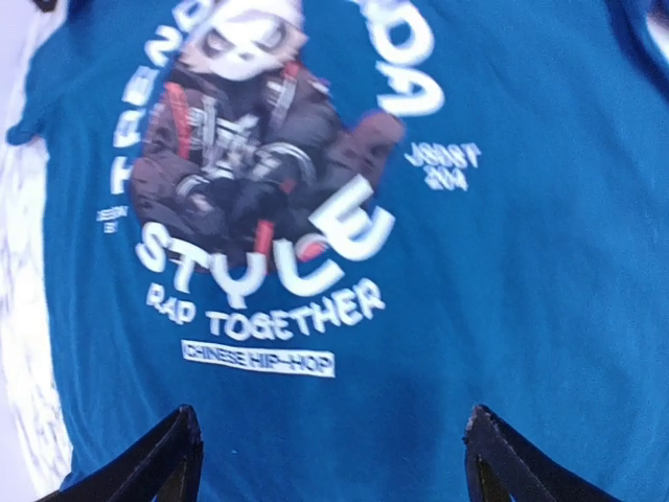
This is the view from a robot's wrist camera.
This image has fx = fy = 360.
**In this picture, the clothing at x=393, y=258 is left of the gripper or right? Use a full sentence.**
To bring the tool in line with the clothing at x=393, y=258, nudge it right.

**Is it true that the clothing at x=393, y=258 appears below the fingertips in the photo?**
No.

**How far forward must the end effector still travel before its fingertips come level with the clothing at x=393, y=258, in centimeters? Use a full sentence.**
For the fingertips to be even with the clothing at x=393, y=258, the arm must advance 7 centimeters.

